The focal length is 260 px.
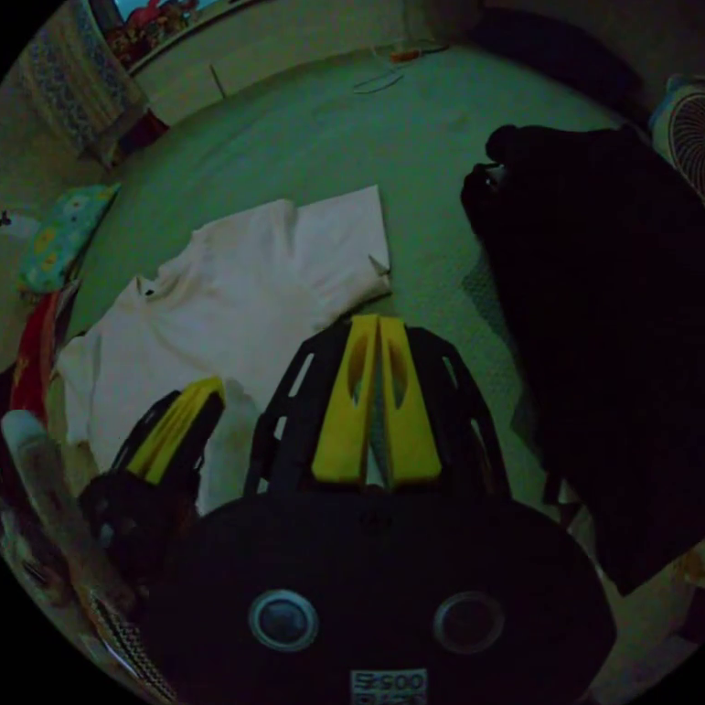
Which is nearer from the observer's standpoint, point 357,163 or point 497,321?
point 497,321

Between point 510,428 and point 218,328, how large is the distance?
46.0 centimetres

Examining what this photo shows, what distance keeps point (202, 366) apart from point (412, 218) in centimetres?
42.5

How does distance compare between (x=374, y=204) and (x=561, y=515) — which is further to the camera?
(x=374, y=204)

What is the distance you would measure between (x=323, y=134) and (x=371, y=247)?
0.45m

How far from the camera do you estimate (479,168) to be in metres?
0.31

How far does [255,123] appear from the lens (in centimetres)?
69.1

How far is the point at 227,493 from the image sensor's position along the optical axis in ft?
1.11

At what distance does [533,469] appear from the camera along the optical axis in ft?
0.80

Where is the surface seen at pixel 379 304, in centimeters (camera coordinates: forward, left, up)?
(34.0, -3.5, 6.4)

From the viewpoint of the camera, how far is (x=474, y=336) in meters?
0.30

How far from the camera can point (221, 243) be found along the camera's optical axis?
1.492 feet

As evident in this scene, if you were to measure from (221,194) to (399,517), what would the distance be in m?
0.75

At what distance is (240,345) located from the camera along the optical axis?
0.39m

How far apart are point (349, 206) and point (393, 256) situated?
0.458 ft

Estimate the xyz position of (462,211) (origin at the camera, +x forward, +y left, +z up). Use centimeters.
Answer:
(34.3, -17.1, 22.3)

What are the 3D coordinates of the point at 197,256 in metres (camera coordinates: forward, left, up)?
(0.461, 0.326, 0.189)

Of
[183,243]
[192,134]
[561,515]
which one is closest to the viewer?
[561,515]

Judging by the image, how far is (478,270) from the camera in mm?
313

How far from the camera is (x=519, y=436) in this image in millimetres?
256

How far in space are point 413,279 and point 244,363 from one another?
27.8 cm

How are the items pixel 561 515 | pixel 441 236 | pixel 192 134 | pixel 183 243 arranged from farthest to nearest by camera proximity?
pixel 192 134 → pixel 183 243 → pixel 441 236 → pixel 561 515

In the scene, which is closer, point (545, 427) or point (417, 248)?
point (545, 427)
